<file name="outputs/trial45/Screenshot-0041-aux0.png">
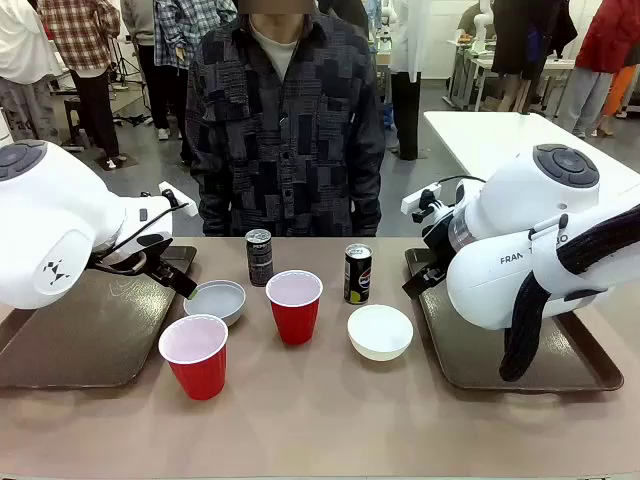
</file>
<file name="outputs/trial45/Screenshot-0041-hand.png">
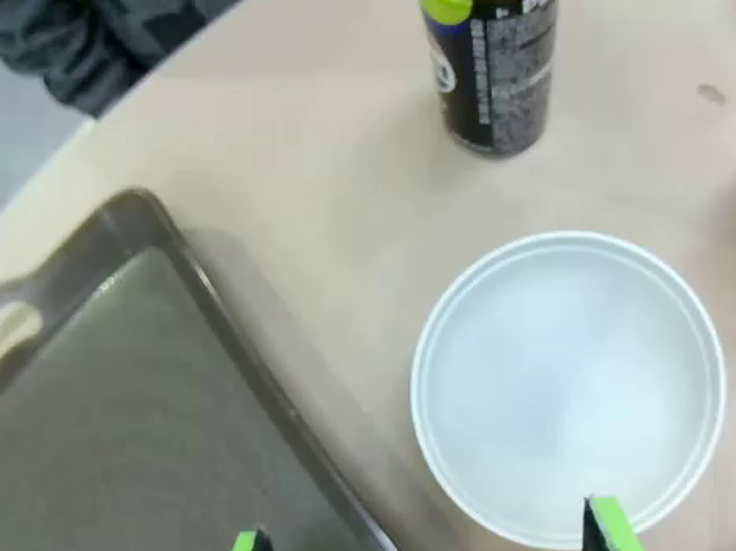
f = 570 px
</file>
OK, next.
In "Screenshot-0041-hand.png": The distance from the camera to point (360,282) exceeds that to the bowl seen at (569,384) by 3 centimetres.
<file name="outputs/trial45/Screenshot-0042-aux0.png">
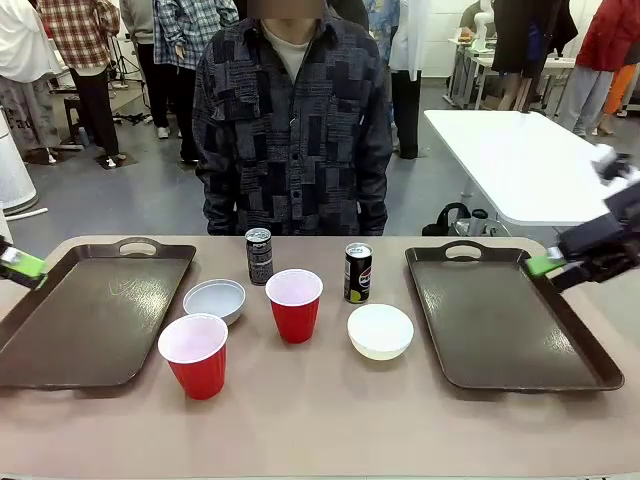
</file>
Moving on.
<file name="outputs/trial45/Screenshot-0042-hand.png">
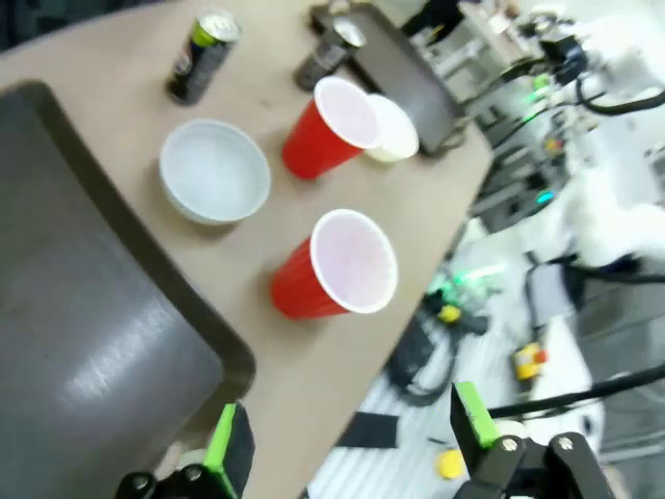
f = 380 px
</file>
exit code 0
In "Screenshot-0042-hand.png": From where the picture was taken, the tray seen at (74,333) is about 25 centimetres away.
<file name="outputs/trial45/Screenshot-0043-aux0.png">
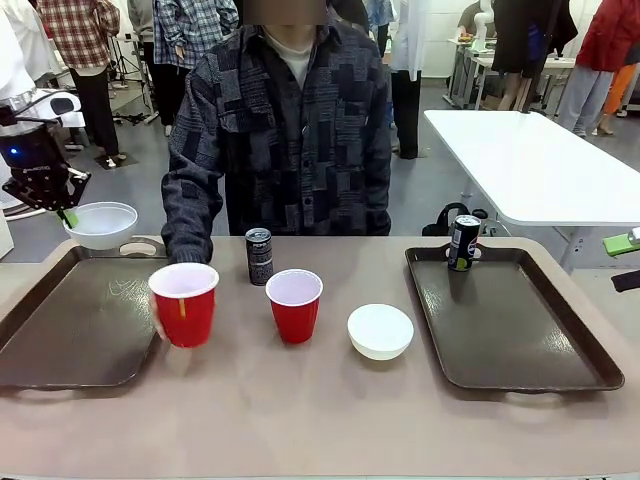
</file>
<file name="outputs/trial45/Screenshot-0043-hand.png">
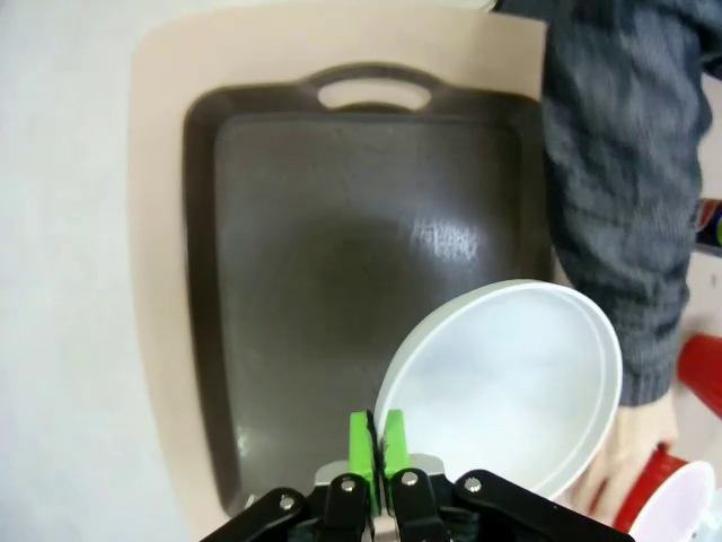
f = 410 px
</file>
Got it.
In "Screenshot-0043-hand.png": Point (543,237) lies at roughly 31 centimetres from the camera.
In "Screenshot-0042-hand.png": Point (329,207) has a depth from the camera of 49 centimetres.
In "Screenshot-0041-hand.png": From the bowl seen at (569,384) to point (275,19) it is 26 centimetres.
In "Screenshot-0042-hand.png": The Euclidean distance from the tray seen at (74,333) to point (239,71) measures 39 centimetres.
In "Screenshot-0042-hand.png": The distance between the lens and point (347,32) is 46 centimetres.
